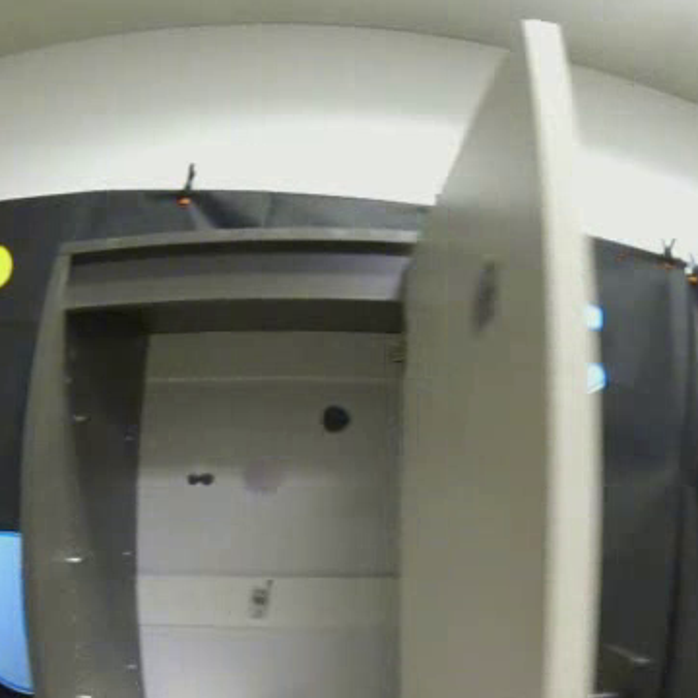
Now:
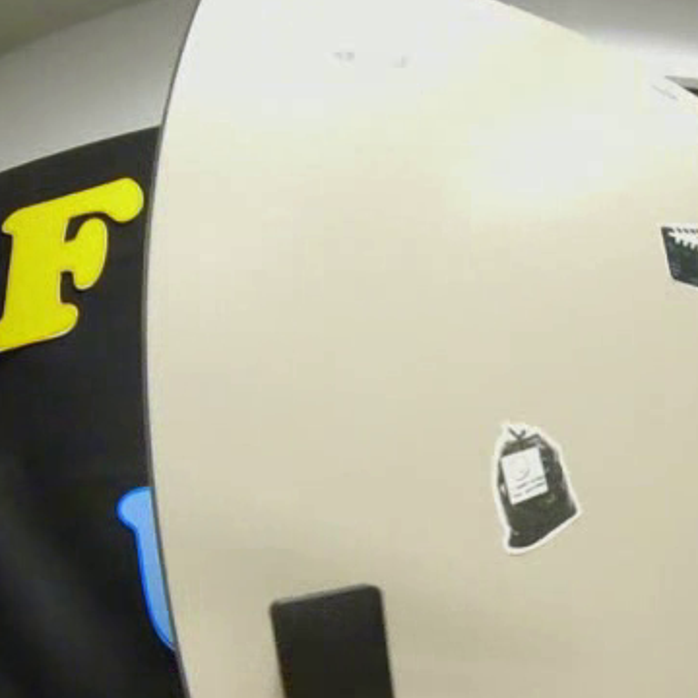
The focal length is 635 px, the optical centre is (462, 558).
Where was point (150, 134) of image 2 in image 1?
[33, 203]
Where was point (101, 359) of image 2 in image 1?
out of view
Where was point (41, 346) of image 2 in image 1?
out of view
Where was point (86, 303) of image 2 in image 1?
out of view
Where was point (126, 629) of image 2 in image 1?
out of view
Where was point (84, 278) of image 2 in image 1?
out of view
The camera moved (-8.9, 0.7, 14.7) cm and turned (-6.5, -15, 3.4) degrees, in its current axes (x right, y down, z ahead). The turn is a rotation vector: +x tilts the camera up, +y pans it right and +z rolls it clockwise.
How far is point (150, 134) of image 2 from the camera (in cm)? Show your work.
Match in image 1: (33, 203)
Lens distortion: too large to triangulate
Depth ≈ 68.3 cm
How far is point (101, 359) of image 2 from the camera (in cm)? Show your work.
Match in image 1: out of view, so can't triangulate
Depth ≈ 74.4 cm
